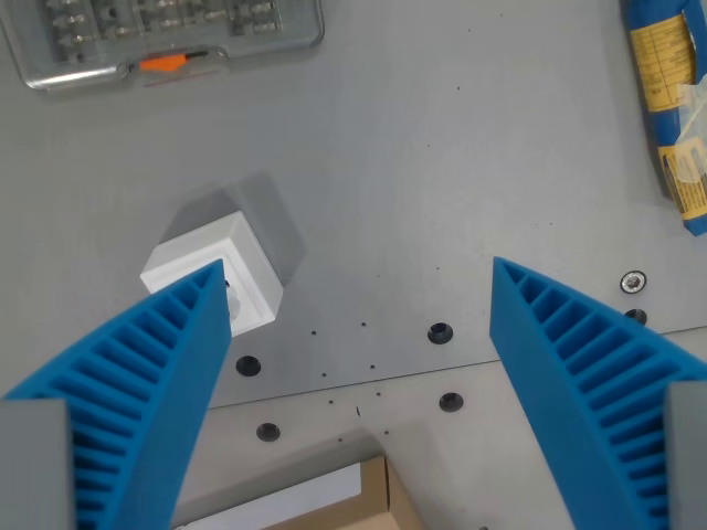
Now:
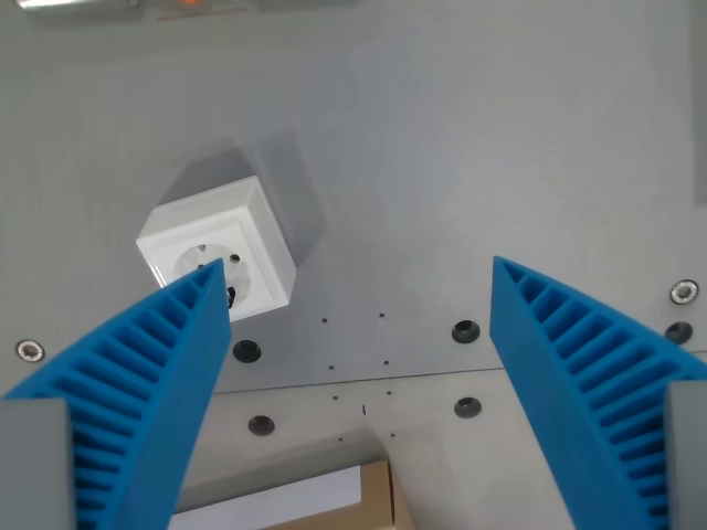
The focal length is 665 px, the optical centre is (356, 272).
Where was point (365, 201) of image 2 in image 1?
[337, 225]
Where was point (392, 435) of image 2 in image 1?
[386, 432]
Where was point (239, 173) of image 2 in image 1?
[225, 211]
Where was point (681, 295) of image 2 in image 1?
[630, 285]
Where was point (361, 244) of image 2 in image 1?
[338, 262]
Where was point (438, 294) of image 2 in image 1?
[411, 301]
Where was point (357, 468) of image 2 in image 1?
[357, 465]
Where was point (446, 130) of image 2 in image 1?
[400, 158]
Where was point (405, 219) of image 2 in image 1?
[374, 237]
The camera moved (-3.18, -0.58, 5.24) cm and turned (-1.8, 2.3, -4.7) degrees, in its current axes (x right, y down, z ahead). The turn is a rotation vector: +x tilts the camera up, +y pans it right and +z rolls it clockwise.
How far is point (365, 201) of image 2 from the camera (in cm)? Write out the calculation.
In image 1: (337, 225)
Lens distortion: small
With the camera's turn undone = (337, 225) rotated by (1.8, -2.3, 4.7) degrees = (315, 201)
Parallax in x = 315 - 365 = -50 px
Pixels from centre = 315 - 356 = -41 px
Depth = (focal length * move right - pixels from centre * move ahead) / parallax = (665 * (-3.18) - (-41) * 5.24) / (-50) = (-2114.7 - (-214.84)) / (-50) = -1899.86 / (-50) = 38.0 cm
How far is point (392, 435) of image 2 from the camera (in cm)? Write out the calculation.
In image 1: (386, 432)
Lens distortion: small
With the camera's turn undone = (386, 432) rotated by (1.8, -2.3, 4.7) degrees = (347, 411)
Parallax in x = 347 - 392 = -45 px
Pixels from centre = 347 - 356 = -9 px
Depth = (focal length * move right - pixels from centre * move ahead) / parallax = (665 * (-3.18) - (-9) * 5.24) / (-45) = (-2114.7 - (-47.16)) / (-45) = -2067.54 / (-45) = 45.9 cm
